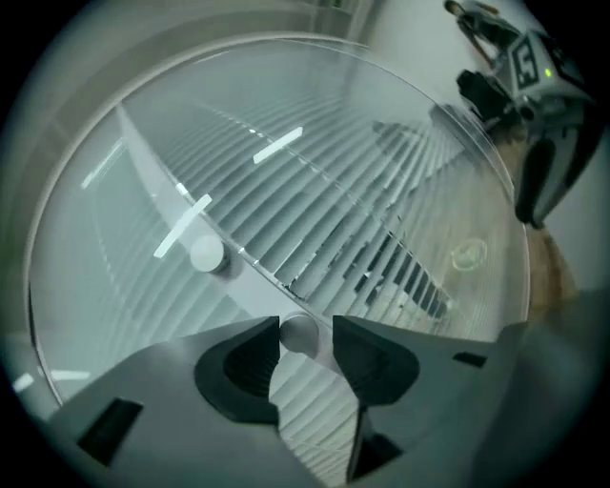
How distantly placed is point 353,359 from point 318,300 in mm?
85

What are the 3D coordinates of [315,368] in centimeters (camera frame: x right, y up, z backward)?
(1.0, -14.0, -13.2)

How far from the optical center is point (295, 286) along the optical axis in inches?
6.05

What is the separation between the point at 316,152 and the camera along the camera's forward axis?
205mm

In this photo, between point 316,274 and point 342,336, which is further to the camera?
point 316,274

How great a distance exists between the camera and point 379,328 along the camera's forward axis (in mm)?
64

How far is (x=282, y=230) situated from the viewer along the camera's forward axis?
6.63 inches

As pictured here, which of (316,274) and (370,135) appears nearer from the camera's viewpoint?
(316,274)

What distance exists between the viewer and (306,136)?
8.34 inches

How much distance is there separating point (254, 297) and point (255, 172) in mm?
162

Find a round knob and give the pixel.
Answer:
[297, 334]

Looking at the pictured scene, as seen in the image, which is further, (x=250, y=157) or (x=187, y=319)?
(x=250, y=157)

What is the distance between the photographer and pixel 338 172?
0.199 metres

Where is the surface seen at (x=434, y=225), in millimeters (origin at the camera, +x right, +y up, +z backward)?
(234, 34, -211)

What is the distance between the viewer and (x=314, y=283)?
0.516 feet

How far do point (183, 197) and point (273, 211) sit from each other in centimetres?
11.7

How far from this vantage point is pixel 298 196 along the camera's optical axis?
18.1 cm

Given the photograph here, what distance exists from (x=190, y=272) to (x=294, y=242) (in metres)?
0.132
